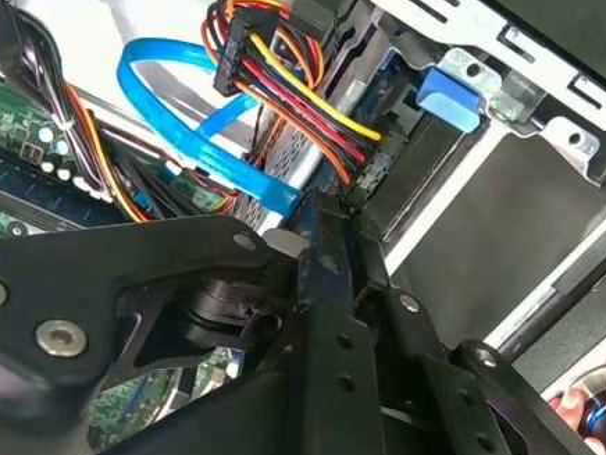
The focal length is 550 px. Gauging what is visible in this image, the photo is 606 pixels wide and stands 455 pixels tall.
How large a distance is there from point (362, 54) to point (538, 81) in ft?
0.200

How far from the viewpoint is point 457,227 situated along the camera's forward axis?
0.265 m

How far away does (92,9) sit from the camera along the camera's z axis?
0.929 ft

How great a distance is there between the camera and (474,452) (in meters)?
0.078

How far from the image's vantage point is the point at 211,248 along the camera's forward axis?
0.343 feet

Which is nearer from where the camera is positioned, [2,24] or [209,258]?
[209,258]

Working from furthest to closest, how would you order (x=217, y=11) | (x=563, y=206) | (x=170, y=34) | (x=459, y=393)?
1. (x=170, y=34)
2. (x=563, y=206)
3. (x=217, y=11)
4. (x=459, y=393)

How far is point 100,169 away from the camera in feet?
0.810

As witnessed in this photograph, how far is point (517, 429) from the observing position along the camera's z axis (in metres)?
0.103

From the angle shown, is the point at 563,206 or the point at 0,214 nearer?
the point at 563,206

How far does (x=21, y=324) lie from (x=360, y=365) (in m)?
0.049

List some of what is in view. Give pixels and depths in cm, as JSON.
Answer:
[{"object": "disk", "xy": [446, 230], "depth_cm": 27.5}]

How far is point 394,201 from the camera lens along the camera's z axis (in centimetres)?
16.7

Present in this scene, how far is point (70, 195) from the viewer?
30.1cm

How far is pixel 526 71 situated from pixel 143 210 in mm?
198

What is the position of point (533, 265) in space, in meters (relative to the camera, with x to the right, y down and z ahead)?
(0.076, 0.013, 0.183)

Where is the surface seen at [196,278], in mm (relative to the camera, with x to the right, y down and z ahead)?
(-19, 9, 99)

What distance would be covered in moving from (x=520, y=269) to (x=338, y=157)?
8.2 centimetres
